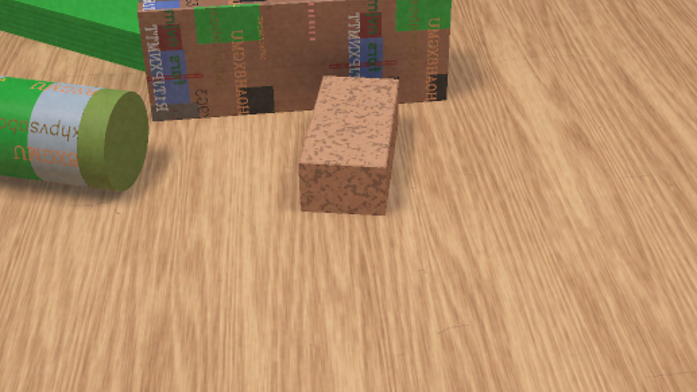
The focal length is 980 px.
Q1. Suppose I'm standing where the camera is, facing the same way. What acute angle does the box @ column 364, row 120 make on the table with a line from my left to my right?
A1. roughly 84 deg

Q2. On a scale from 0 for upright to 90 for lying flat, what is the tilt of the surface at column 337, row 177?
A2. roughly 0 deg

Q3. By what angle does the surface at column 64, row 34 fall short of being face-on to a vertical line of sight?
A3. roughly 90 deg

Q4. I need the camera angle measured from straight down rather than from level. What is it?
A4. roughly 55 deg

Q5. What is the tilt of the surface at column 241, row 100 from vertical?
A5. roughly 0 deg

